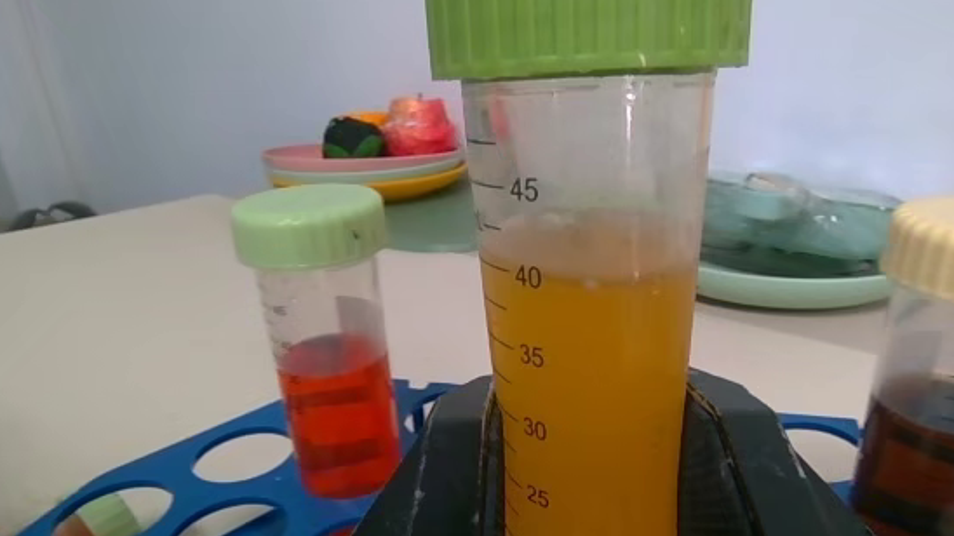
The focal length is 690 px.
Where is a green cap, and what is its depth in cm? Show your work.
Position in the image: (517, 6)
Endpoints: (427, 8), (749, 8)
Size in pixels = 749 − 427 = 322 px
True size ≈ 3.1 cm
Distance = focal length × true size ÷ size in pixels = 690 × 3.1 ÷ 322 = 6.6 cm
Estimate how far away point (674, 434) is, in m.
0.08
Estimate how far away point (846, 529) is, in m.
0.06
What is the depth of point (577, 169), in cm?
6.7
